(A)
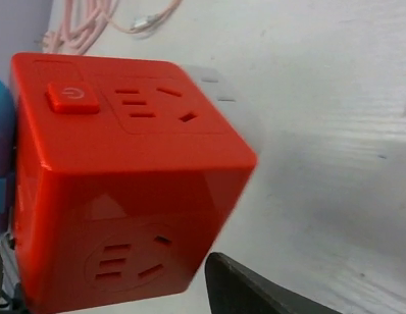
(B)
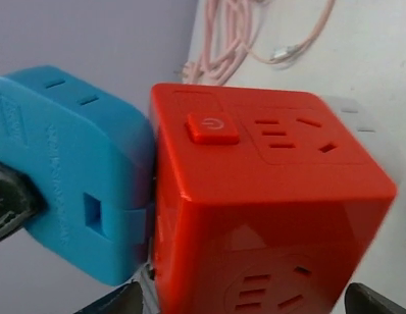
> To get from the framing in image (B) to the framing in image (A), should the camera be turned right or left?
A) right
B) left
A
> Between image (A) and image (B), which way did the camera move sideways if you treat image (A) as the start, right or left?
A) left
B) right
A
